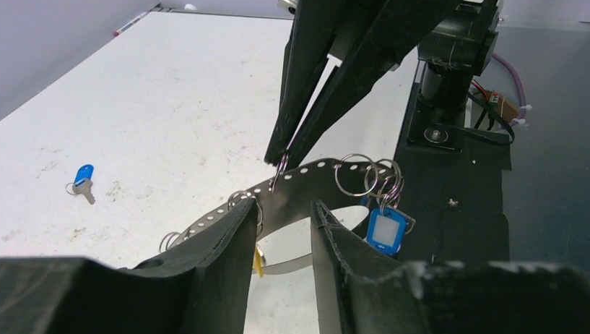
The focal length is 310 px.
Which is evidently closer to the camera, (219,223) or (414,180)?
(219,223)

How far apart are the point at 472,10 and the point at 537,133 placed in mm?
195

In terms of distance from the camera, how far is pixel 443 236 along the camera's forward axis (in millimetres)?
334

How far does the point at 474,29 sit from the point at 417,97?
0.14 metres

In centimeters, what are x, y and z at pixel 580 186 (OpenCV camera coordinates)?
(32.7, 2.3, 35.5)

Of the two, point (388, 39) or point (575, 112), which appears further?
point (575, 112)

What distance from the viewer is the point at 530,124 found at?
423 millimetres

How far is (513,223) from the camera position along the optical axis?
0.34 meters

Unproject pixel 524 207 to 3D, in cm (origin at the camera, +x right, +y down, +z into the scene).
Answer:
(25.6, 4.5, 34.6)

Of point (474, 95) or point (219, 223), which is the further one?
point (474, 95)

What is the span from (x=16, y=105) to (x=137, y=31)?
1.013 feet

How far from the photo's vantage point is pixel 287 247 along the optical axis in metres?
0.35

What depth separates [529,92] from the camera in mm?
467

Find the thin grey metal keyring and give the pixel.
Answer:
(313, 165)

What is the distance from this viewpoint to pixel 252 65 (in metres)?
0.60

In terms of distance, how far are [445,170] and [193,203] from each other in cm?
32.2

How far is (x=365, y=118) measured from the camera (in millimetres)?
469

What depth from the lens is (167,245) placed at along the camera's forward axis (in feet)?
1.19
